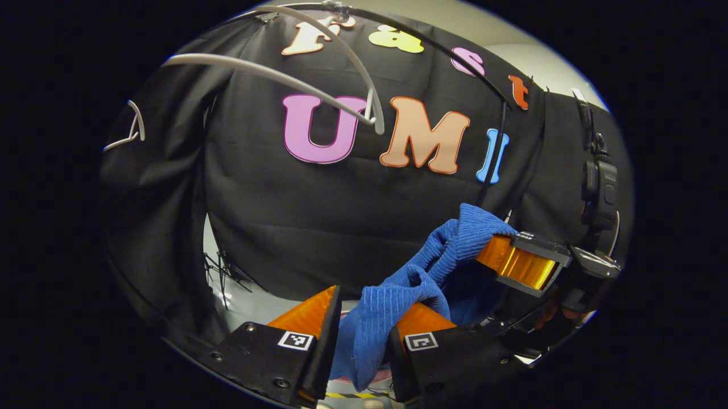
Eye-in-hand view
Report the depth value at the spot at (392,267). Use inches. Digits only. 32.8
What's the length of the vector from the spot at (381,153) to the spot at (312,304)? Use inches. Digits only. 22.3
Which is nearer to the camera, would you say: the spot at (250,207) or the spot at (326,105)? spot at (326,105)
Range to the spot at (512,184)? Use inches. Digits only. 24.1
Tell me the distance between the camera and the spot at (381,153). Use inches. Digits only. 23.0
